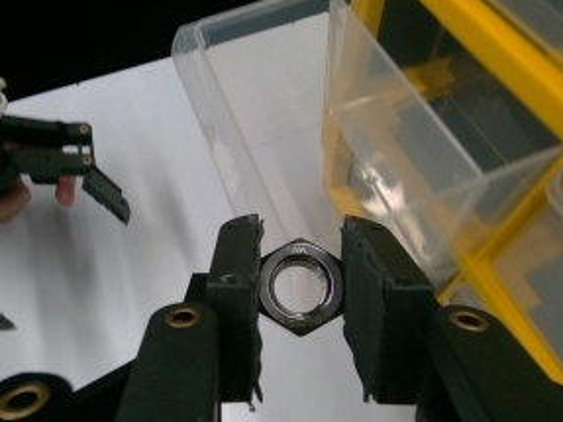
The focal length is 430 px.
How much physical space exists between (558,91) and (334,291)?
104mm

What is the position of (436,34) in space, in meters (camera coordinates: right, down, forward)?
(0.087, -0.100, 0.247)

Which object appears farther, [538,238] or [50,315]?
[50,315]

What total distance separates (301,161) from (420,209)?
26.2 cm

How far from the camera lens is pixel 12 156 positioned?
0.26 m

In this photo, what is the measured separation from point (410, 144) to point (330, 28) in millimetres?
74

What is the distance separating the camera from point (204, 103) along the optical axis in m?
0.17

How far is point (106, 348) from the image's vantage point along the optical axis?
0.31 metres

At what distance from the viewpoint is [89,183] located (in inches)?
10.65

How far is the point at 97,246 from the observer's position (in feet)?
1.15

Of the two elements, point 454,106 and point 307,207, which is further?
point 307,207

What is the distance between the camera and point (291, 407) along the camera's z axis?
288 millimetres

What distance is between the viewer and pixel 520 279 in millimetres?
192

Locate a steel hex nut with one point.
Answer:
(299, 285)

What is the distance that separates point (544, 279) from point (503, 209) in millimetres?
36

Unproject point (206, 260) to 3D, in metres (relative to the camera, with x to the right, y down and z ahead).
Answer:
(-0.061, 0.040, 0.345)

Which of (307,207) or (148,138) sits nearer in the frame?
(307,207)

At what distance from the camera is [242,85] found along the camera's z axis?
0.23m
